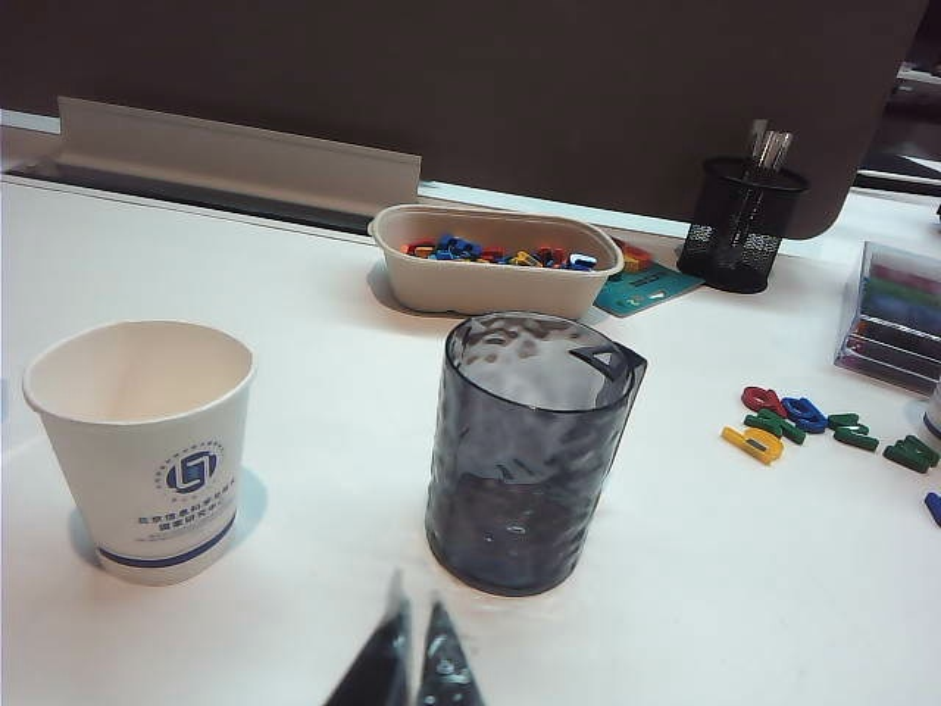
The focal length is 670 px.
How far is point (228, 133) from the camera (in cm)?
65.3
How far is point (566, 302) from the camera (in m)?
0.488
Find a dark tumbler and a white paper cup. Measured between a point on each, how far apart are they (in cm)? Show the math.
Dark tumbler: pixel (537, 393), depth ≈ 31.3 cm
White paper cup: pixel (138, 400), depth ≈ 27.8 cm
Difference in the image plane ≈ 16.8 cm
Depth difference = 31.3 - 27.8 = 3.5 cm
Straight-line distance = √(difference in the image plane² + depth difference²) = √(16.8² + 3.5²) = 17.2 cm
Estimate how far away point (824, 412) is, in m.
0.440
